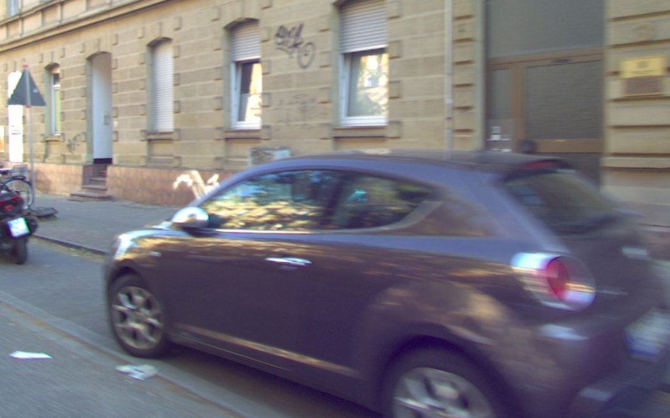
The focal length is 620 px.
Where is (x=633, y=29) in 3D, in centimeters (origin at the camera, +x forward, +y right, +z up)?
(702, 323, 192)

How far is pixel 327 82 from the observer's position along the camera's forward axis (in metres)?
10.1

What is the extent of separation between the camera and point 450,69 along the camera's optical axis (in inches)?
333

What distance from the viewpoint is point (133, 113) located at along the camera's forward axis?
14.1m

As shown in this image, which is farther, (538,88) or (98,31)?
(98,31)

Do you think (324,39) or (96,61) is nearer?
(324,39)

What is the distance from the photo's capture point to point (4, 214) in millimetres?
7446

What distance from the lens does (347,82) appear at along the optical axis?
10.3 meters

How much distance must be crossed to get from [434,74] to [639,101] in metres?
2.69

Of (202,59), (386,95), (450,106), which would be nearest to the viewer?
(450,106)

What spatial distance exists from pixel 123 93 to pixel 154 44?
1568mm

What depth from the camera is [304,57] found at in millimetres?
10406

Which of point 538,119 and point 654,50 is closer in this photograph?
point 654,50

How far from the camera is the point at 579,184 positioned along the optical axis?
10.2 feet

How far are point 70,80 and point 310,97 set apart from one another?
361 inches

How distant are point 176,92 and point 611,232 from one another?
37.1 ft

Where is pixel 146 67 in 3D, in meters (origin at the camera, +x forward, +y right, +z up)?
(13.71, -4.36, 3.19)

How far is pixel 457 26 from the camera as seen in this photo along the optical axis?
8.33 metres

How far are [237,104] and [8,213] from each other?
18.3 feet

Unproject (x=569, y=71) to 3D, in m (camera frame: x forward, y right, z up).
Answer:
(7.72, 2.81, 1.63)

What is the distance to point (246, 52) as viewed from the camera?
38.3 feet

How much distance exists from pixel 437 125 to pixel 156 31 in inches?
293

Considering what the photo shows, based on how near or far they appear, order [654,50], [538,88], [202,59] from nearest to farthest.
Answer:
[654,50]
[538,88]
[202,59]
